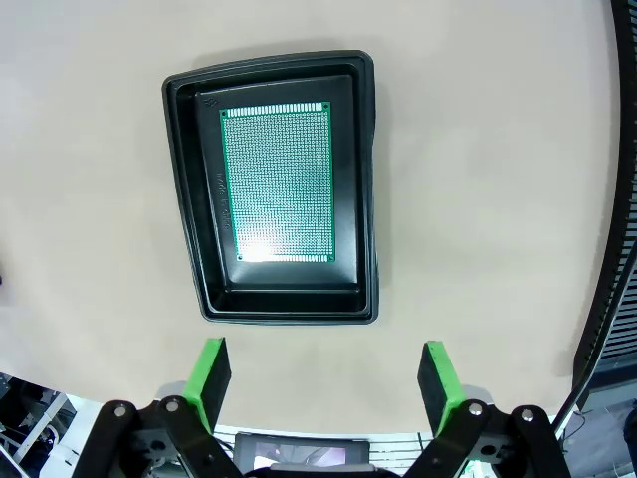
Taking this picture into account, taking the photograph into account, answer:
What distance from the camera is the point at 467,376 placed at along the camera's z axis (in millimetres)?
311

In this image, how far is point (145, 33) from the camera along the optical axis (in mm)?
219

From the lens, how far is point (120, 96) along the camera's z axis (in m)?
0.241

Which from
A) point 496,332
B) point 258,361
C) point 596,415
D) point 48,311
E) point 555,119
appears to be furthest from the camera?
point 596,415

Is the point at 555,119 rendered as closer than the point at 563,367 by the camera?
Yes

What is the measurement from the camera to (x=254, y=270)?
0.945 feet

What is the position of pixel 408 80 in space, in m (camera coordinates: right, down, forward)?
(0.062, -0.115, 0.218)

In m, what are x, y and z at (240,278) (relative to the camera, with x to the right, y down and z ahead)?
(-0.065, 0.024, 0.293)

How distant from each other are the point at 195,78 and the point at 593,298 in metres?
0.380

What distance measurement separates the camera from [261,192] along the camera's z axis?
0.856 feet

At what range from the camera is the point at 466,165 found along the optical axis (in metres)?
0.236

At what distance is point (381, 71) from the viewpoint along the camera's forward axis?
0.713 ft

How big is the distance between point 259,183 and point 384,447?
53.1 centimetres

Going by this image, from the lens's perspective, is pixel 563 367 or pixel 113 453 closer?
pixel 113 453

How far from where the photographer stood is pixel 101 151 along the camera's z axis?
0.262 m

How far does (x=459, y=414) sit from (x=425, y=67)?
0.214 meters

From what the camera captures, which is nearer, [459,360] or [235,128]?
[235,128]

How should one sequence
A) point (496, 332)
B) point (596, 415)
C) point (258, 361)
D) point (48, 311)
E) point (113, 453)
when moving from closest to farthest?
point (113, 453) → point (496, 332) → point (258, 361) → point (48, 311) → point (596, 415)

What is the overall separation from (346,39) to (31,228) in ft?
1.222

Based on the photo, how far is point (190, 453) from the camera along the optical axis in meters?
0.074

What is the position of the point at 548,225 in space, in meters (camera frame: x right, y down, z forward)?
(0.186, -0.019, 0.244)

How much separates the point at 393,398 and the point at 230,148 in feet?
0.909

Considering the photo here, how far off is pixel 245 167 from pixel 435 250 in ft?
0.515
